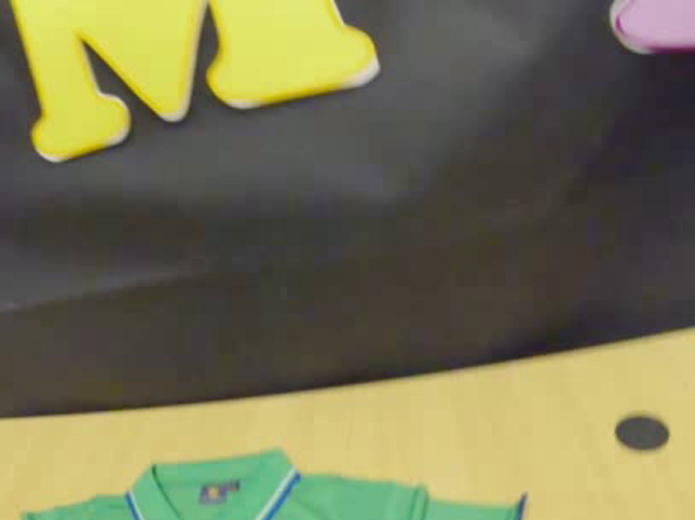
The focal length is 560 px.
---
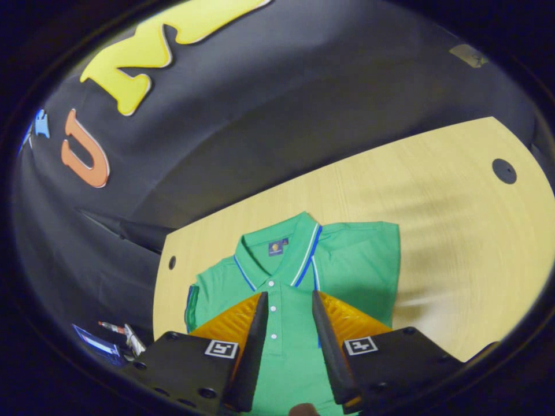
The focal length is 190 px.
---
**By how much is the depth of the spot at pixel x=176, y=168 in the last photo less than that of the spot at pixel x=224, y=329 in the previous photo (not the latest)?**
21.9 cm

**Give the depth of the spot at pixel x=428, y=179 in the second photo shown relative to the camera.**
20.4 cm

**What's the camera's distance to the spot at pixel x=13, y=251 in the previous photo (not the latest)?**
53.8 cm

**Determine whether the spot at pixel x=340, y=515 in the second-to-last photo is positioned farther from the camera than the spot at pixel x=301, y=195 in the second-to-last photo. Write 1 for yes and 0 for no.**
0

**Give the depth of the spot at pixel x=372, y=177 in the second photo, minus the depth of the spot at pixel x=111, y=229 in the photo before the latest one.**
-25.6 cm

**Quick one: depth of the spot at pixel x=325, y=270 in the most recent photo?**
23.1 cm

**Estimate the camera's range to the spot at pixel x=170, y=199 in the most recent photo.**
45.7 cm

